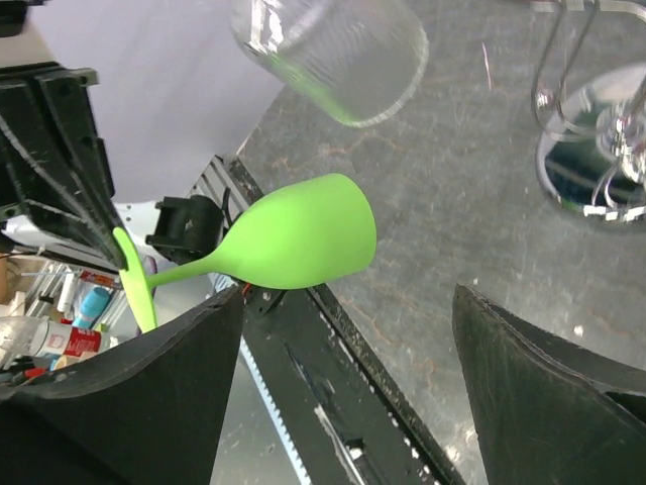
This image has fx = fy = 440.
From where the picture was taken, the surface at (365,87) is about 21 centimeters away.
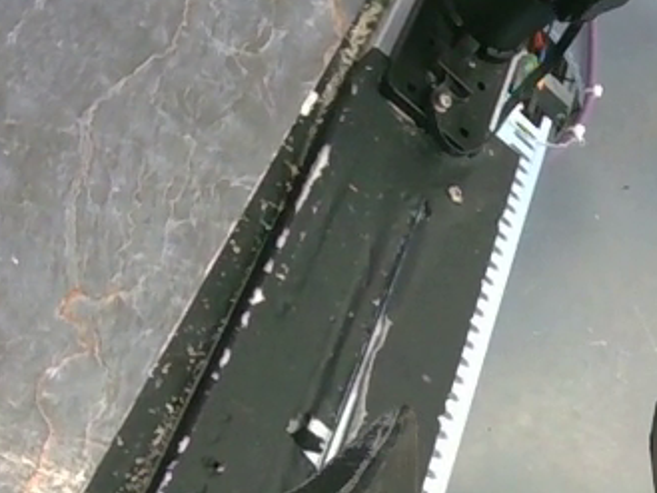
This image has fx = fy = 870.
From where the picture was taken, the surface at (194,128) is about 42 centimeters away.
